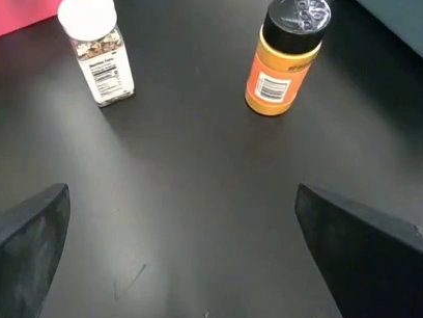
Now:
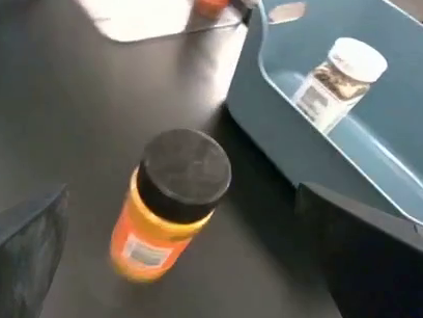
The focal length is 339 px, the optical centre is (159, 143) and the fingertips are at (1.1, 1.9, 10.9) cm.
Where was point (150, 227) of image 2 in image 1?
[274, 61]
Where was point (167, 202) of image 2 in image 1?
[285, 39]
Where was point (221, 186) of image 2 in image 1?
[322, 22]
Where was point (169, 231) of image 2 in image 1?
[287, 62]
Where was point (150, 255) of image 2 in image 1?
[275, 88]
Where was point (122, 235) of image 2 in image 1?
[255, 76]
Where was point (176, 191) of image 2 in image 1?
[291, 28]
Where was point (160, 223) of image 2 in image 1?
[280, 57]
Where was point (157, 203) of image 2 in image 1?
[278, 40]
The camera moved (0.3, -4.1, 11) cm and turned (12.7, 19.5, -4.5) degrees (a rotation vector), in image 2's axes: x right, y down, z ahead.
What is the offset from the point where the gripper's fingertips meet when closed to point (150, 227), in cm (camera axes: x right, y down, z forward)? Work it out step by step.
Match in image 1: (274, 61)
Lens distortion: small
With the camera's turn undone = (274, 61) rotated by (-12.7, -19.5, 4.5) degrees = (156, 145)
Disparity in y = 145 - 227 = -82 px
Pixels from centre = 145 - 143 = 2 px
Depth = (focal length × move down - pixels from centre × move ahead) / disparity = (339 × (-4.1) - 2 × 11) / (-82) = (-1389.9 - 22) / (-82) = -1411.9 / (-82) = 17.2 cm
Right of the camera = (x - centre x) × depth / focal length = (150 - 159) × 17.2 / 339 = -0.5 cm
Down from the camera = (y - centre y) × depth / focal length = (227 - 143) × 17.2 / 339 = 4.3 cm
Offset = (right, down, depth) - fingertips = (-0.5, 4.3, 17.2) - (1.1, 1.9, 10.9) = (-1.6, 2.4, 6.3) cm
Would the fingertips close on that exact spot? no
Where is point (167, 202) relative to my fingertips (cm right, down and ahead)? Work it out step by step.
Match in image 1: (285, 39)
Lens distortion: small
With the camera's turn undone = (285, 39) rotated by (-12.7, -19.5, 4.5) degrees = (166, 126)
Disparity in y = 126 - 202 = -76 px
Pixels from centre = 126 - 143 = -17 px
Depth = (focal length × move down - pixels from centre × move ahead) / disparity = (339 × (-4.1) - (-17) × 11) / (-76) = (-1389.9 - (-187)) / (-76) = -1202.9 / (-76) = 15.8 cm
Right of the camera = (x - centre x) × depth / focal length = (167 - 159) × 15.8 / 339 = 0.4 cm
Down from the camera = (y - centre y) × depth / focal length = (202 - 143) × 15.8 / 339 = 2.7 cm
Offset = (right, down, depth) - fingertips = (0.4, 2.7, 15.8) - (1.1, 1.9, 10.9) = (-0.7, 0.8, 4.9) cm
Would the fingertips close on that exact spot? no
